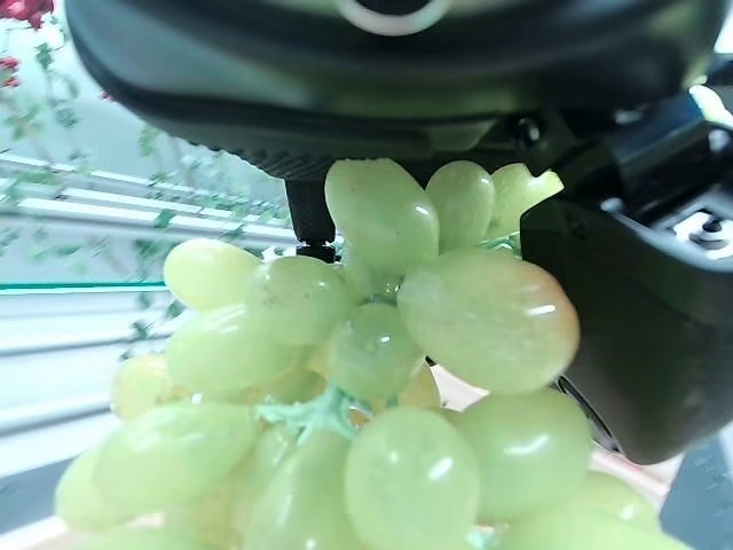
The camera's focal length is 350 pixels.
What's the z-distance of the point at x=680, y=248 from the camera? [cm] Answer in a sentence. The point at x=680, y=248 is at a depth of 5.5 cm.
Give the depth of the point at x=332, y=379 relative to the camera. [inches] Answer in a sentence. The z-distance from the camera to the point at x=332, y=379 is 2.9 in.
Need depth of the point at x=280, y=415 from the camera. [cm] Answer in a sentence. The depth of the point at x=280, y=415 is 7.4 cm.
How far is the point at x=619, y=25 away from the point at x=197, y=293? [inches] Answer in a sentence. In the real scene, the point at x=619, y=25 and the point at x=197, y=293 are separated by 3.6 in, point to point.
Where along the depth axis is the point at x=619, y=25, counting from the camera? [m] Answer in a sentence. In camera coordinates, the point at x=619, y=25 has a depth of 0.043 m.
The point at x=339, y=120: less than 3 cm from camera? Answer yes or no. no
